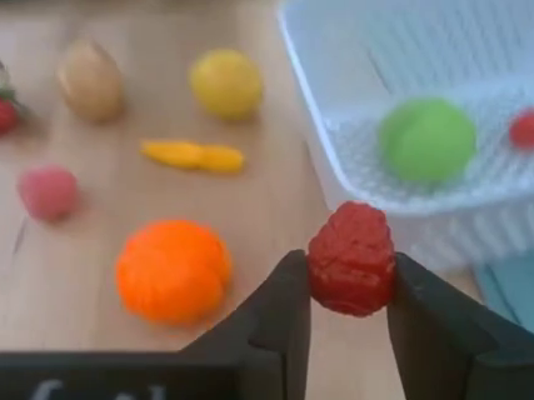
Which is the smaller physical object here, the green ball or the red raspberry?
The red raspberry

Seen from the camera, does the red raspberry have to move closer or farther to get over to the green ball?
Farther

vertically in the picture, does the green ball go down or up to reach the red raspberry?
Down

